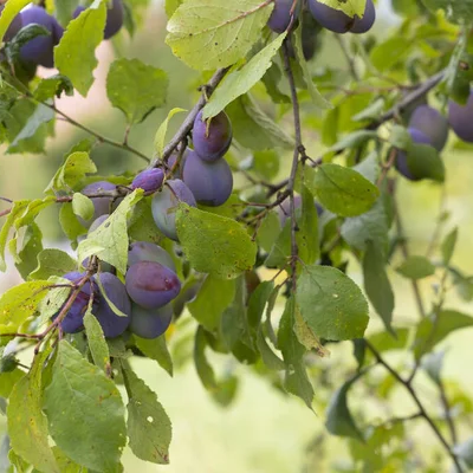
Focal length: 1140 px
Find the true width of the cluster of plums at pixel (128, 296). A grasp on the cluster of plums at pixel (128, 296) requires a jaw opening of about 7.4 centimetres.
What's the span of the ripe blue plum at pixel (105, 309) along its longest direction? The length of the ripe blue plum at pixel (105, 309) is about 3.7 centimetres.
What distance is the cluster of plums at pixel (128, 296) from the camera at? The camera is separated from the cluster of plums at pixel (128, 296) by 67.8 centimetres.
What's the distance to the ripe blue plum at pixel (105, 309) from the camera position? The camera sees the ripe blue plum at pixel (105, 309) at a depth of 66.2 centimetres.
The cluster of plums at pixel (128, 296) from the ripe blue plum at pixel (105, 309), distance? From the cluster of plums at pixel (128, 296) to the ripe blue plum at pixel (105, 309) it is 2.2 centimetres.
